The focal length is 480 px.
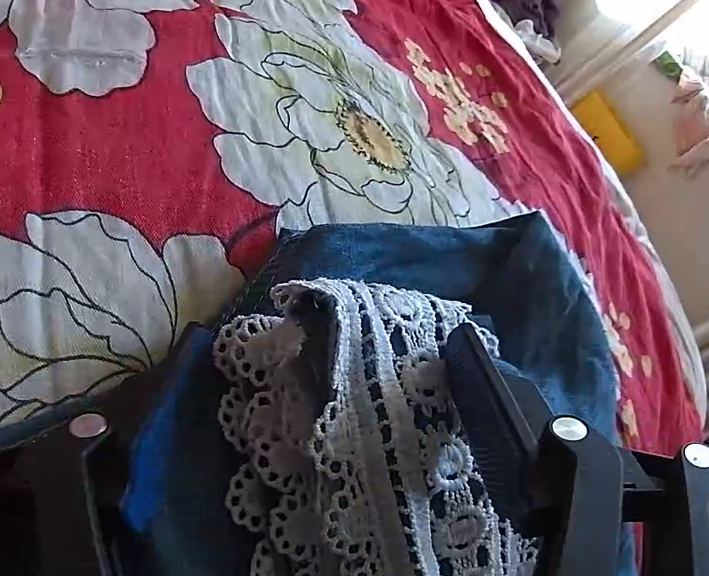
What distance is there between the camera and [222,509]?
3.67 inches

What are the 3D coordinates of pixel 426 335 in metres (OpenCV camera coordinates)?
(0.017, 0.011, 0.113)

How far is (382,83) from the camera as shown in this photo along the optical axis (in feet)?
0.77

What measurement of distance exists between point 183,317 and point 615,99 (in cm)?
177.1

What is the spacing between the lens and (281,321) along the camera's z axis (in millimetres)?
110

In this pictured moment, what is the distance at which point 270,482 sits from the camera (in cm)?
9.5

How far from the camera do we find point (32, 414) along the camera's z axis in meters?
0.08

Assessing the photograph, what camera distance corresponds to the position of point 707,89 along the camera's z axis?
47.83 inches

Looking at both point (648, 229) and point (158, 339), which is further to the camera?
point (648, 229)

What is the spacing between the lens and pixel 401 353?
0.349 feet

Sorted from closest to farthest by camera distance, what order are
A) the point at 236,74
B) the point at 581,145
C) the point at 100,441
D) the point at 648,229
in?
the point at 100,441, the point at 236,74, the point at 581,145, the point at 648,229

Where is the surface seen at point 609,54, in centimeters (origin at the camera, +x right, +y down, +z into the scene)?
(88.5, -75.1, 130.5)

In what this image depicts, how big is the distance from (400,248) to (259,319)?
60 millimetres

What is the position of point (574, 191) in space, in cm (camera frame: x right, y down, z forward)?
(16.7, -6.8, 32.9)

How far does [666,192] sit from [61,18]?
1.73 m

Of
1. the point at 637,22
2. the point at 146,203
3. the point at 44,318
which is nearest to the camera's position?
the point at 44,318

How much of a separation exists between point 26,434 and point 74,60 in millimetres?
115

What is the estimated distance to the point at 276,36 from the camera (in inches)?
7.61

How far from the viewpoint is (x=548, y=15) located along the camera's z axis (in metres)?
1.36

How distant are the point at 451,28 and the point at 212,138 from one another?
0.29 metres

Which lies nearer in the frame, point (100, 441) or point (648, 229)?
point (100, 441)

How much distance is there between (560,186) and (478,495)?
0.28 m

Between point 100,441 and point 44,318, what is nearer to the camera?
point 100,441
